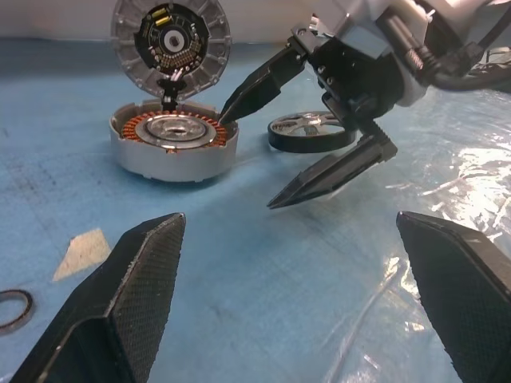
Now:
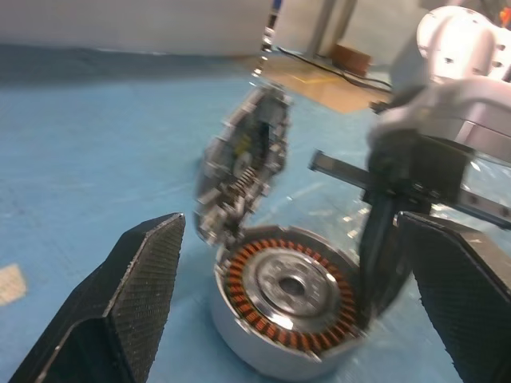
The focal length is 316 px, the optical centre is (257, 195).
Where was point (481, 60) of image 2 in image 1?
out of view
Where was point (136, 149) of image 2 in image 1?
hidden
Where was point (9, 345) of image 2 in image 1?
hidden
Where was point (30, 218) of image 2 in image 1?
[108, 187]
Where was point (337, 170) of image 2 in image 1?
moved
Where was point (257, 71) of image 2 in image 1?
hidden
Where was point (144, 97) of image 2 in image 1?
hidden
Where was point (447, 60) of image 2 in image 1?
out of view
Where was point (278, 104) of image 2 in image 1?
moved
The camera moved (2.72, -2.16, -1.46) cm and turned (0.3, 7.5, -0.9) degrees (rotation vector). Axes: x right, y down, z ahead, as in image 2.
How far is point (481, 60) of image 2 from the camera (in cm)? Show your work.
In image 1: out of view, so can't triangulate
Depth by eye ≈ 17.8 cm
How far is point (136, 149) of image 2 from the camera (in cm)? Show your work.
In image 1: hidden, so can't triangulate
Depth by eye ≈ 32.0 cm
